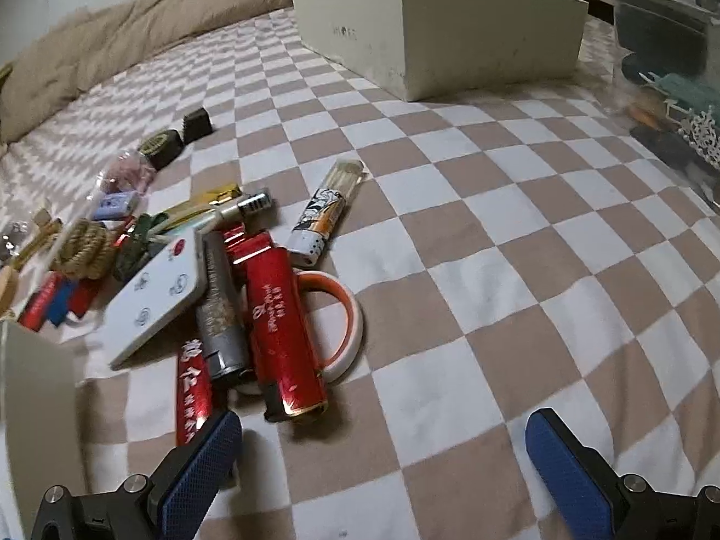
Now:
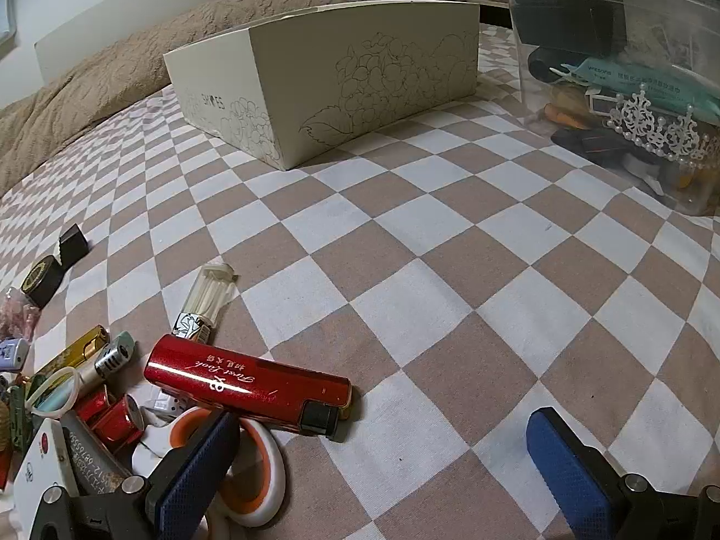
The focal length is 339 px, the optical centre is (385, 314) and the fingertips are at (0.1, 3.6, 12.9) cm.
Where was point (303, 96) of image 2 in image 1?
[436, 47]
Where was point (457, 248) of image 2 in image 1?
[543, 185]
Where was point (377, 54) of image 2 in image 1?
[499, 27]
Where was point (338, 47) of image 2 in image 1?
[470, 15]
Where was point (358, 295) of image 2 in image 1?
[469, 196]
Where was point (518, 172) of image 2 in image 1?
[598, 149]
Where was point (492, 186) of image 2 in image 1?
[576, 153]
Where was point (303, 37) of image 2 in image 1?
[444, 1]
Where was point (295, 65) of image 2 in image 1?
[434, 21]
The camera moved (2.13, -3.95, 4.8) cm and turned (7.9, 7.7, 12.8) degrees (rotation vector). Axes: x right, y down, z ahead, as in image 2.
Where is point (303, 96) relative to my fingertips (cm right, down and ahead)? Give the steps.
Same point in image 1: (436, 47)
Lens distortion: too large to triangulate
Depth by eye ~ 20.1 cm
Right of the camera ~ -5.8 cm
Down from the camera ~ -15.6 cm
From the fingertips = (right, down, depth) - fingertips = (-5.8, -15.6, 20.1) - (0.1, 3.6, 12.9) = (-5.9, -19.2, 7.2) cm
Would closing now pinch that exact spot? no
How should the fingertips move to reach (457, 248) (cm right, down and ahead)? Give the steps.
Same point in image 1: (543, 185)
Lens distortion: too large to triangulate
Depth by eye ~ 15.9 cm
Right of the camera ~ 3.5 cm
Down from the camera ~ -3.2 cm
From the fingertips = (right, down, depth) - fingertips = (3.5, -3.2, 15.9) - (0.1, 3.6, 12.9) = (3.4, -6.8, 3.0) cm
Would closing now pinch that exact spot? no
